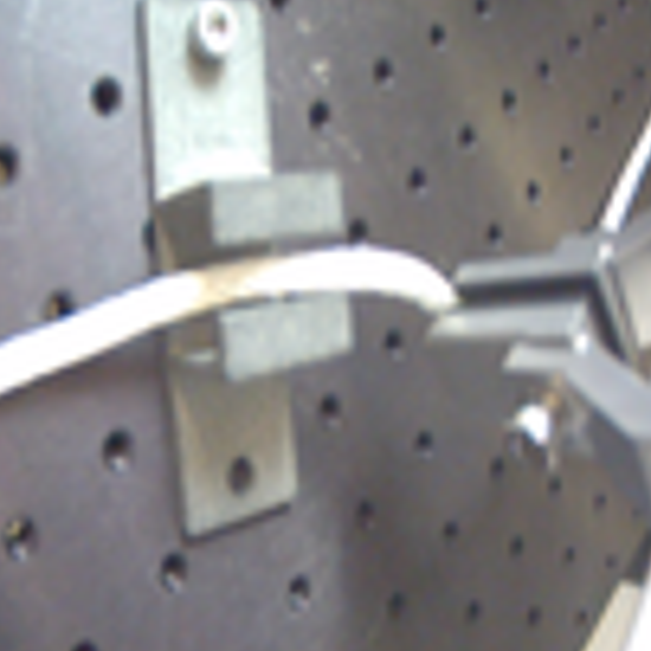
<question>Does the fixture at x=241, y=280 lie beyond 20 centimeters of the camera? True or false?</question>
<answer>false</answer>
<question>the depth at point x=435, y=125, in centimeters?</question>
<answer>18.9 centimeters</answer>
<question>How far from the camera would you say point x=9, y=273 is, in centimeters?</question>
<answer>11.9 centimeters</answer>
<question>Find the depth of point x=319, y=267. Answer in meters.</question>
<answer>0.131 meters</answer>
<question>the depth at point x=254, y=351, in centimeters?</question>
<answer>12.0 centimeters</answer>
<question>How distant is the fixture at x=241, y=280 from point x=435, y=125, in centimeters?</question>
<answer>8.5 centimeters</answer>
